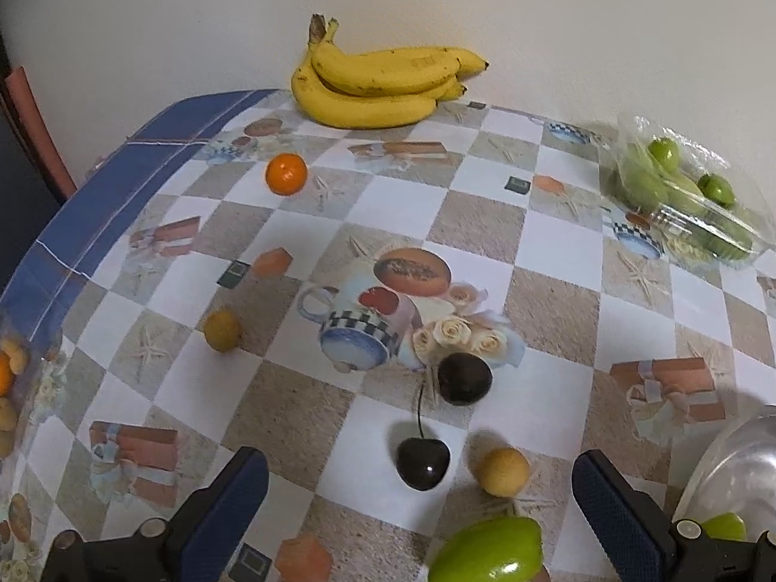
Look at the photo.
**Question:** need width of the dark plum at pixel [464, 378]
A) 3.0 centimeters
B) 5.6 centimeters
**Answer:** A

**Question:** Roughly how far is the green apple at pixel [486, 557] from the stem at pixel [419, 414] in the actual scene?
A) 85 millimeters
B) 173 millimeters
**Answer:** A

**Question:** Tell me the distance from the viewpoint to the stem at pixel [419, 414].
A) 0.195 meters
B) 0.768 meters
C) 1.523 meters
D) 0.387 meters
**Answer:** A

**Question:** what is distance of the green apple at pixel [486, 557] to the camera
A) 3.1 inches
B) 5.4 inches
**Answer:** B

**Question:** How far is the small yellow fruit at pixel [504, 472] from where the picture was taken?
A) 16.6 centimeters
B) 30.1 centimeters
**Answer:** A

